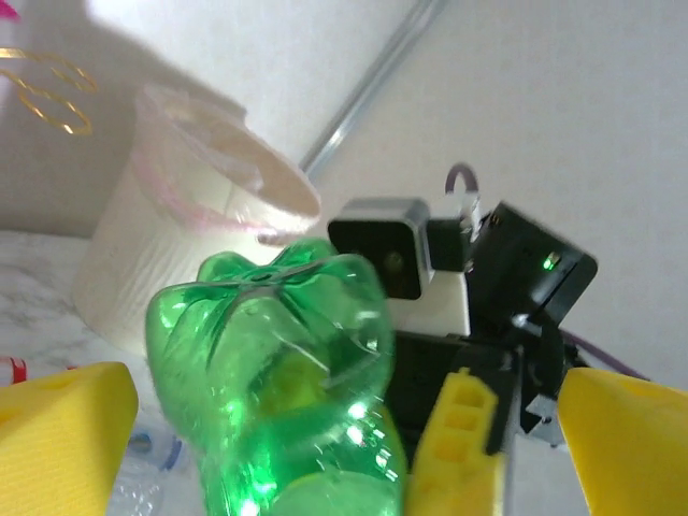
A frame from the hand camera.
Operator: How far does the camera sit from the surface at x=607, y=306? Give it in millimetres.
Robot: The surface at x=607, y=306 sits about 683 millimetres away.
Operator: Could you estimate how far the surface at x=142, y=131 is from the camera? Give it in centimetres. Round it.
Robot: 49 centimetres from the camera.
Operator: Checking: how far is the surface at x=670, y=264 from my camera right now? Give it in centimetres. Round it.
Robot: I'd say 65 centimetres.
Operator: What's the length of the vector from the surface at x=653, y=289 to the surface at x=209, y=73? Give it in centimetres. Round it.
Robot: I'd say 78 centimetres.
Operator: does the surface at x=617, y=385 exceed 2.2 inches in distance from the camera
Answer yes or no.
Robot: yes
